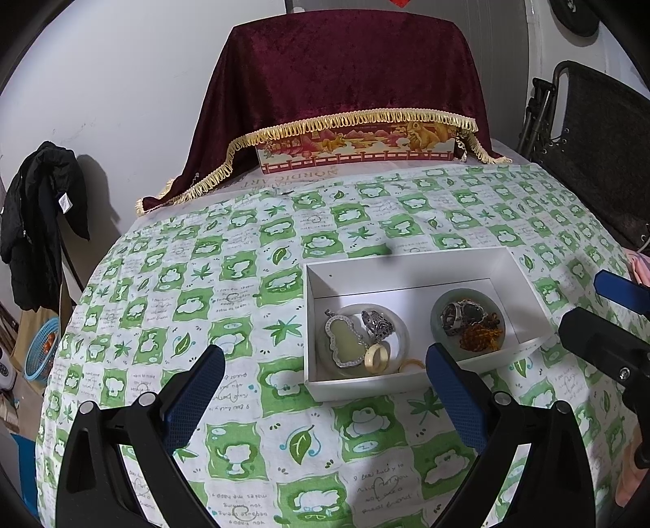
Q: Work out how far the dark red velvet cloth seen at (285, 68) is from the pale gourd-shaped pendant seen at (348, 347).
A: The straight-line distance between the dark red velvet cloth seen at (285, 68) and the pale gourd-shaped pendant seen at (348, 347) is 417 mm.
